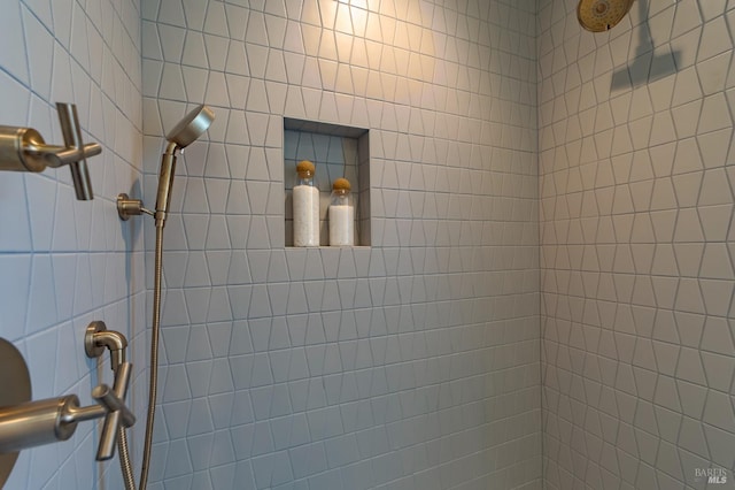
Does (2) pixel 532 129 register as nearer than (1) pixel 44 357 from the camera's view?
No

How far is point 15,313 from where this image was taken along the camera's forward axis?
0.35 m

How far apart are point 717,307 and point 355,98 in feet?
3.81

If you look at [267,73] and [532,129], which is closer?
[267,73]

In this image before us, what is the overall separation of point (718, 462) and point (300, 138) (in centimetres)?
149

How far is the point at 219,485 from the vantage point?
0.87 m

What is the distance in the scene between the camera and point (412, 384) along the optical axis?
3.65 feet

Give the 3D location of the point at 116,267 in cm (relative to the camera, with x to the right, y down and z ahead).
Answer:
(-50, 4, 65)

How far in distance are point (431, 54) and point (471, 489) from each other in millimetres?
1587

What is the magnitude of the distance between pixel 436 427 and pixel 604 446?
0.58 metres

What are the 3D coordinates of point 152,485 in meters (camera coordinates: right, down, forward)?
(-0.54, 0.60, 0.81)

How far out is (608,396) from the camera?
1106 mm

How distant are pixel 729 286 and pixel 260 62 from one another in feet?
4.55

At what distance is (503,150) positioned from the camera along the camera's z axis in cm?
128

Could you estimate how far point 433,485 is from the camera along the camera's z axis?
114 cm

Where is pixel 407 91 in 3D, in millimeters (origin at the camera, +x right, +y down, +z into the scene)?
(134, -520, 1095)

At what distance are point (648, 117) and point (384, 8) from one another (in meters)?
0.89

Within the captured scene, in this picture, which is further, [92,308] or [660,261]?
[660,261]

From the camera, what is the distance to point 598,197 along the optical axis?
1.12 meters

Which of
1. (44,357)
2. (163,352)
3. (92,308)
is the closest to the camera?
(44,357)

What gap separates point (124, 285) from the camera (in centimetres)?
69

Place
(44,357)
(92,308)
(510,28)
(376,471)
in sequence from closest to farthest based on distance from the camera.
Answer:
(44,357) → (92,308) → (376,471) → (510,28)

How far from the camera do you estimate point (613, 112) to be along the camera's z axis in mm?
1075
